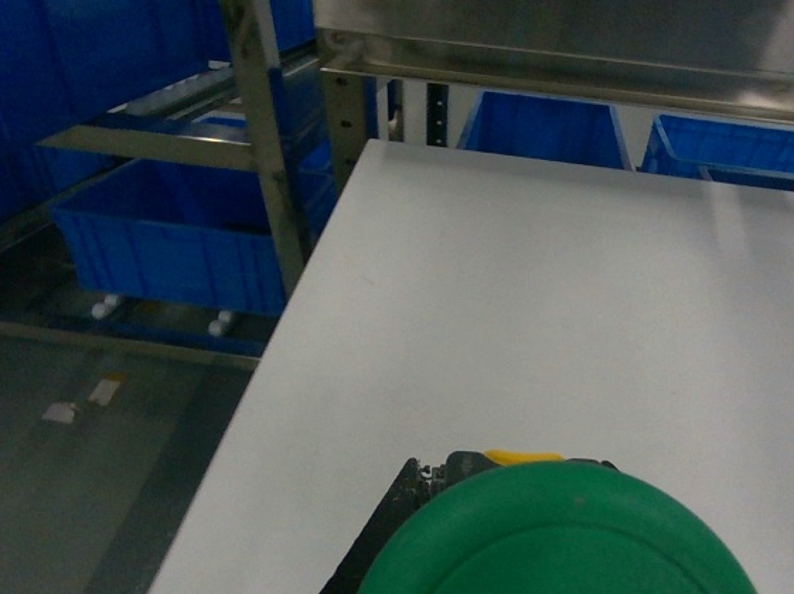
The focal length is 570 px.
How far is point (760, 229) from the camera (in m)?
0.494
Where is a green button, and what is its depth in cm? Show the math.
Pixel: (558, 580)
Edges: (368, 569), (743, 569)
Span in pixels = 743 - 368 = 375 px
Actual span ≈ 4.6 cm
Depth = focal length · actual span / span in pixels = 570 · 4.6 / 375 = 7.0 cm
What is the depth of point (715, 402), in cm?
36.6
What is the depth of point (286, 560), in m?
0.284
